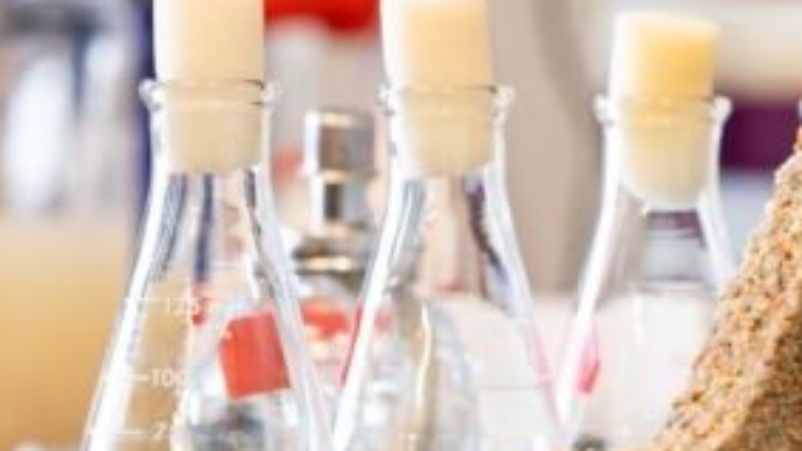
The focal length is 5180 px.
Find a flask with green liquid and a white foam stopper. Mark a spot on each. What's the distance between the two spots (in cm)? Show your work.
Flask with green liquid: at (205, 330), depth ≈ 119.2 cm
White foam stopper: at (661, 103), depth ≈ 123.7 cm
Gap in the image plane ≈ 11.6 cm
Depth gap = 123.7 − 119.2 = 4.5 cm
Total distance = √(gap in the image plane² + depth gap²) = √(11.6² + 4.5²) = 12.4 cm
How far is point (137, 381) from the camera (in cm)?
118.6
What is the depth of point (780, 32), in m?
2.193
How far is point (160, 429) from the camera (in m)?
1.179
